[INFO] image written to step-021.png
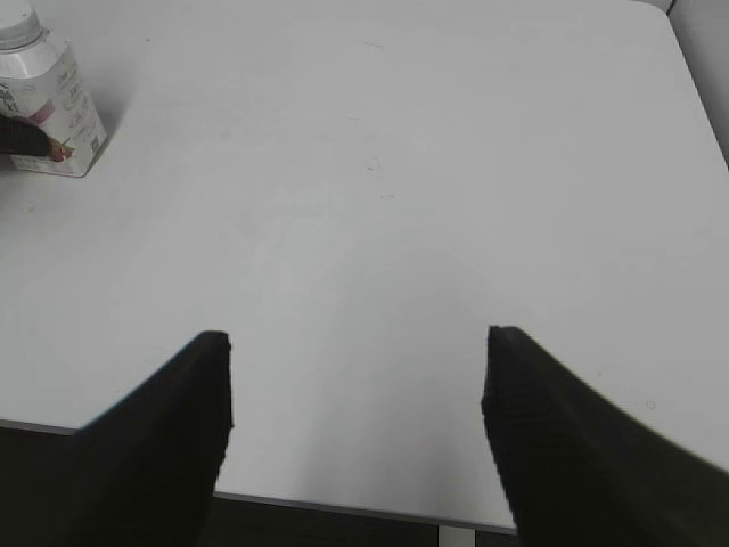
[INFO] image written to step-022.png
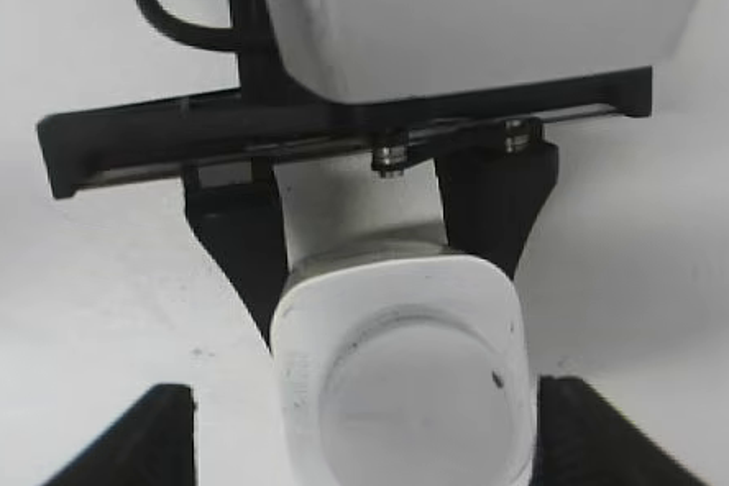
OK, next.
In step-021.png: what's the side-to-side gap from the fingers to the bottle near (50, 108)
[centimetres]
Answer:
21.1 cm left
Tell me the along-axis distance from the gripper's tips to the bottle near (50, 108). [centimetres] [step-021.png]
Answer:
30.6 cm
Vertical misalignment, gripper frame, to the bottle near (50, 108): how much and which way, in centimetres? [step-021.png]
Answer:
0.2 cm up
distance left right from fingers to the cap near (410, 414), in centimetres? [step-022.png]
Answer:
0.8 cm right
